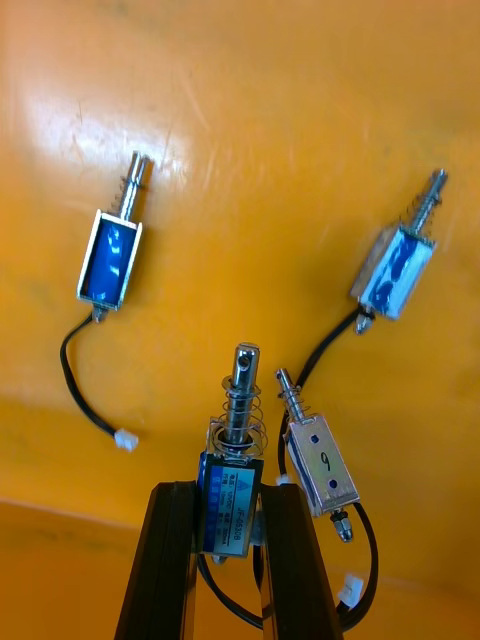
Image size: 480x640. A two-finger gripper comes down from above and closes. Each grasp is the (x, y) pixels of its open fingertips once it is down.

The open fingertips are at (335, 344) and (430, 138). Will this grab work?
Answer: Yes

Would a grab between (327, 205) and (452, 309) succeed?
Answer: Yes

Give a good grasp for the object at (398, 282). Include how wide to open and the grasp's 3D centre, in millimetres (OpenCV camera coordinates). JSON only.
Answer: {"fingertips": [[348, 227], [438, 278]], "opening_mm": 38, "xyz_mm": [58, -20, 139]}

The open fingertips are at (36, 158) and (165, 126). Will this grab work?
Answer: No

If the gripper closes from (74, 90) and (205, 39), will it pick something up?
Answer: No

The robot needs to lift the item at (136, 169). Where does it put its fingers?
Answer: [[70, 223], [175, 258]]

